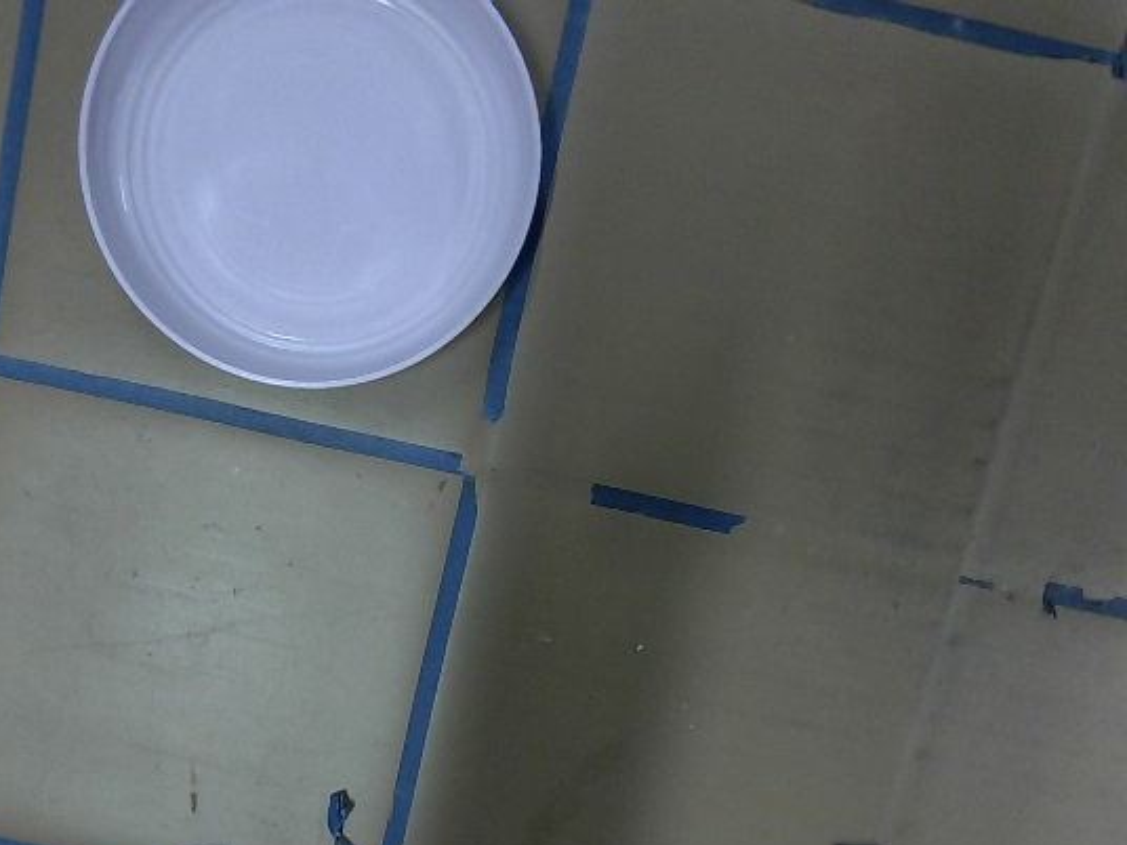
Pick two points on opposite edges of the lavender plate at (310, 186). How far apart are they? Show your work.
Actual span: about 19.8 cm
Opposite edges: (83, 194), (537, 194)
Span in the image = 537 - 83 = 454 px
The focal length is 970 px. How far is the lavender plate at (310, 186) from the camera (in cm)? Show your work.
Distance from the camera = focal length * actual span / span in the image = 970 * 19.8 / 454 = 42.3 cm
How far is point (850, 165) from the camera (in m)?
0.442
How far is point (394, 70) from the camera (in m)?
0.432
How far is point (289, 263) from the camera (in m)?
0.445
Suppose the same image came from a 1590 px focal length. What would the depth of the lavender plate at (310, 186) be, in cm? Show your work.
Distance from the camera = focal length * actual span / span in the image = 1590 * 19.8 / 454 = 69.3 cm
